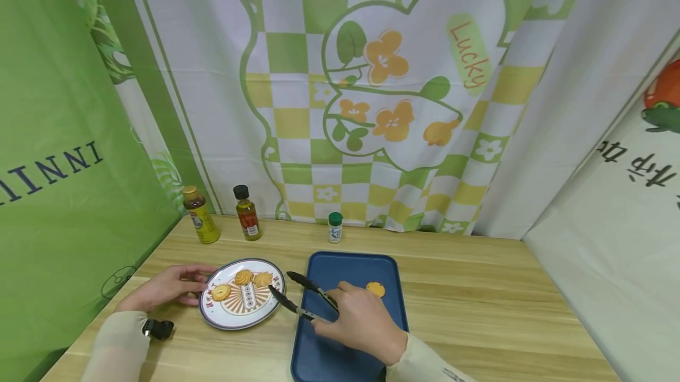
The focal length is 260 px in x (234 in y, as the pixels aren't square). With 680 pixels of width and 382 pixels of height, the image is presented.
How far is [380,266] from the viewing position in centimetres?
63.7

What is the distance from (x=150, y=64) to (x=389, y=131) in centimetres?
50.0

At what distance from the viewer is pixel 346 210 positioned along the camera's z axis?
2.352 feet

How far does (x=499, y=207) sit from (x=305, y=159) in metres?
0.53

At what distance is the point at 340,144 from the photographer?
0.56 m

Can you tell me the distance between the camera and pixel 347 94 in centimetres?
49.6

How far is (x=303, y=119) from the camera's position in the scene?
535 millimetres

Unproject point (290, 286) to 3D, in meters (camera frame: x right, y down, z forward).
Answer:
(-0.103, 0.244, 0.590)

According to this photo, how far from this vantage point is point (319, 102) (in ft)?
1.69

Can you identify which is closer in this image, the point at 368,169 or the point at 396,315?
the point at 396,315

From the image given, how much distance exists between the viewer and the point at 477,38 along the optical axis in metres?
0.41

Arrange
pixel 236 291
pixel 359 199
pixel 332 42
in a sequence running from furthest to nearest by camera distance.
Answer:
pixel 359 199 → pixel 236 291 → pixel 332 42

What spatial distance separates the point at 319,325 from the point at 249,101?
48.0 centimetres

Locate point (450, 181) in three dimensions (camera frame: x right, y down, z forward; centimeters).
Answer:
(29.3, -2.6, 65.7)

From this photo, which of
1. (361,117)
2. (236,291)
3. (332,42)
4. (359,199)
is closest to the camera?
(332,42)

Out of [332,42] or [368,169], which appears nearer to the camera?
[332,42]

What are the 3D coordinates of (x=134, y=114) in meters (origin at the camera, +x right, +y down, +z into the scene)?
(-0.465, -0.195, 0.590)

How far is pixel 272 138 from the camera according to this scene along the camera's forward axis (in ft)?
1.86

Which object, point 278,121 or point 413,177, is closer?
point 278,121

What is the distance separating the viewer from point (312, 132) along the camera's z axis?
55.0cm

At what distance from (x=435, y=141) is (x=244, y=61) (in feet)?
1.33

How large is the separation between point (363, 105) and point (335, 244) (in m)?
0.41

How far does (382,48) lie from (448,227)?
54.3 cm
